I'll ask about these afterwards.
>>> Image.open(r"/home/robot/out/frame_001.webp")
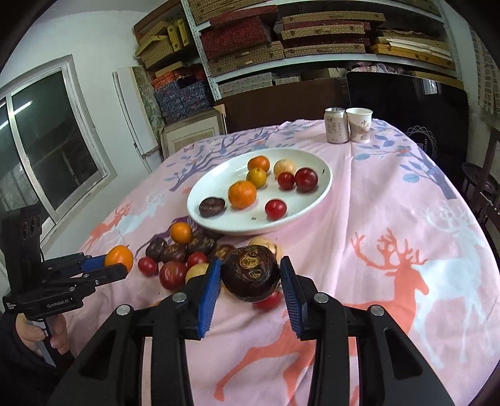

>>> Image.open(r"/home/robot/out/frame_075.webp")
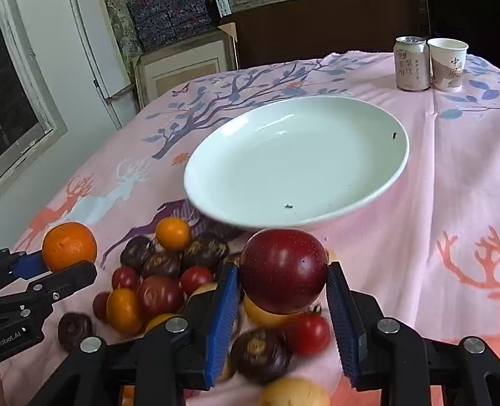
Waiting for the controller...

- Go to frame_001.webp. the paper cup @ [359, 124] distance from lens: 0.388 m.
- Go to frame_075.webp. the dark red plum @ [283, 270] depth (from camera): 0.111 m.
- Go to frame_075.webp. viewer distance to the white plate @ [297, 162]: 0.343 m.
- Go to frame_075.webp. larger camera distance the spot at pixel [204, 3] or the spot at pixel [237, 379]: The spot at pixel [204, 3].
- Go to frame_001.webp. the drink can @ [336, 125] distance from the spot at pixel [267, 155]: 0.204 m.
